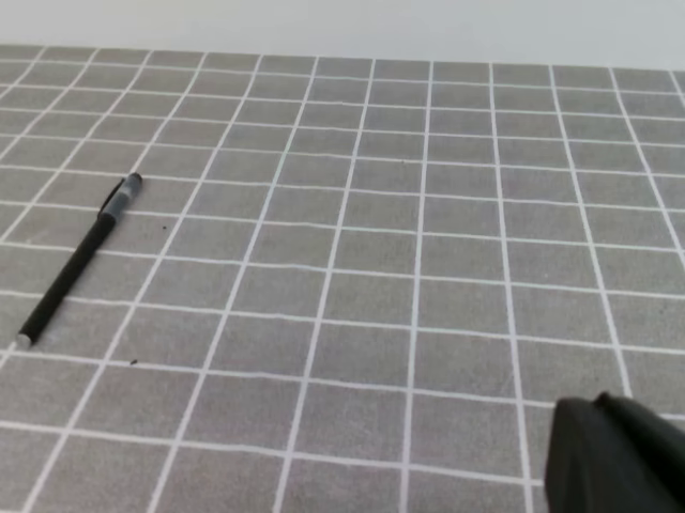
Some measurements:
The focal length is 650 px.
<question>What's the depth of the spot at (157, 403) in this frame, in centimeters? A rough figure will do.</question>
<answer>29 cm</answer>
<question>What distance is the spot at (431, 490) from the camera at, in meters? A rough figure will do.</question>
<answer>0.27 m</answer>
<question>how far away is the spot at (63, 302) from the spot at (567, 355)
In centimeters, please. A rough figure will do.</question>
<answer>26 cm</answer>
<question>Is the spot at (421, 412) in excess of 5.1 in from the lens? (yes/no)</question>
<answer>Yes</answer>
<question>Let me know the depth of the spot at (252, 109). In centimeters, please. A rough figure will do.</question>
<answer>51 cm</answer>
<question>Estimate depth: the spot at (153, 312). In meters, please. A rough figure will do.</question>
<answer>0.33 m</answer>
